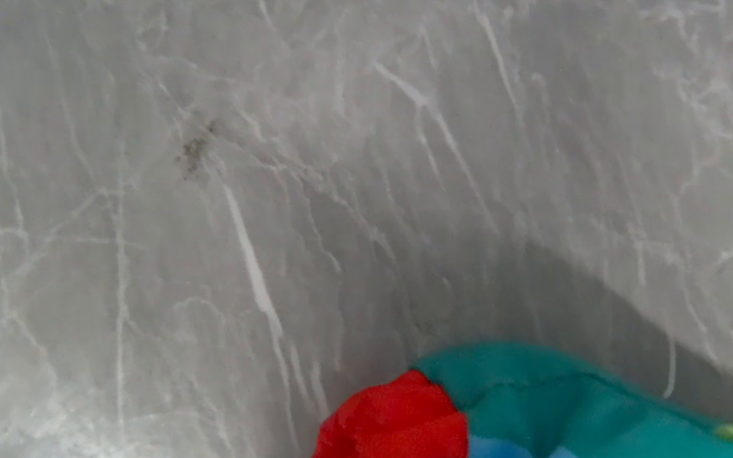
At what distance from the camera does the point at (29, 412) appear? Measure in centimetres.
around 12 cm
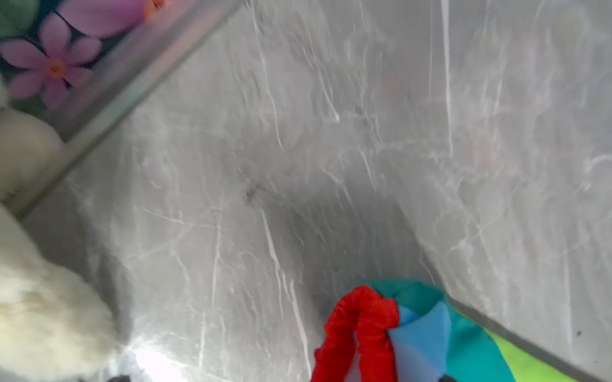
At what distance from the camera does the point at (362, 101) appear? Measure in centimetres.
around 19 cm
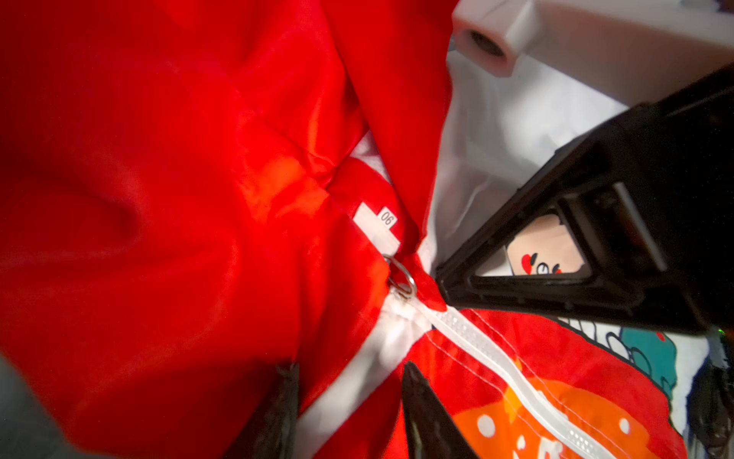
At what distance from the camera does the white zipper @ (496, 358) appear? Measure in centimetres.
around 14 cm
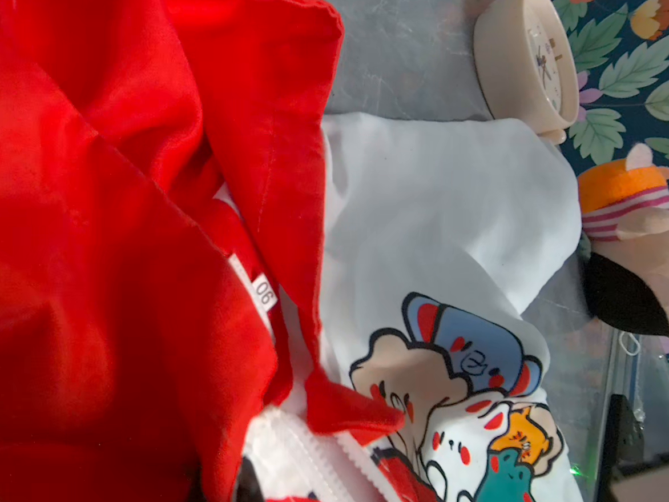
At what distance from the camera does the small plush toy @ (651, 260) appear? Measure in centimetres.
around 47 cm
